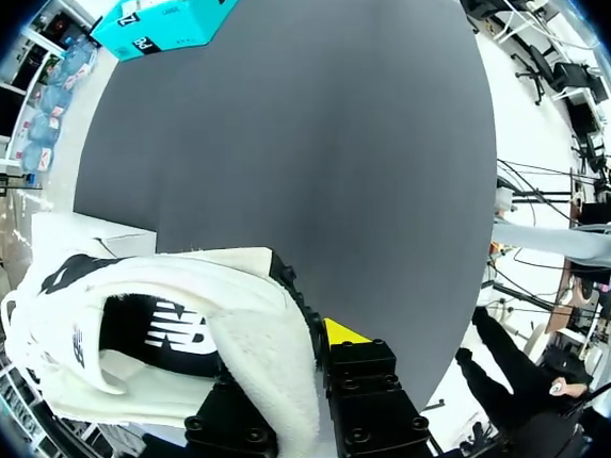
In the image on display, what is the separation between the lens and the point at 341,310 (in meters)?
0.37

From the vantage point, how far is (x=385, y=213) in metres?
0.36

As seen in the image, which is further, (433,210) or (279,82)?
(433,210)

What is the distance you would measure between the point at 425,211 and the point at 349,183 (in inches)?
6.06

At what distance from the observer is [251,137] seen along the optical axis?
13.56 inches

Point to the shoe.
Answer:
[182,334]

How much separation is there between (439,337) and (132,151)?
29.51 inches

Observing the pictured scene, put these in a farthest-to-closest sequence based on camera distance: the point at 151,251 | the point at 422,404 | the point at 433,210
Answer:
the point at 422,404
the point at 433,210
the point at 151,251

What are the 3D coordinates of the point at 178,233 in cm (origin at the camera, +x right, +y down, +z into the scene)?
(-21.9, 0.7, 34.6)

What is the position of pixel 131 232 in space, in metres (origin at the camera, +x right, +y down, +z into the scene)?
(-0.303, 0.004, 0.307)

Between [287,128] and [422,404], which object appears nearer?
[287,128]

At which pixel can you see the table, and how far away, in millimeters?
(322, 133), 351 millimeters

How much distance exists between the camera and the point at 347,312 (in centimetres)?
37.0

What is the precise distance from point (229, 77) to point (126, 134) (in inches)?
9.67

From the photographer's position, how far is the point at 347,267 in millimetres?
366

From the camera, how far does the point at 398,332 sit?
380 mm

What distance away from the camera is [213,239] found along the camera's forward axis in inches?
13.78

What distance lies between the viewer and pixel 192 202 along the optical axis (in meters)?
0.34

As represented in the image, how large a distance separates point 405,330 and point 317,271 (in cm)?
22.3
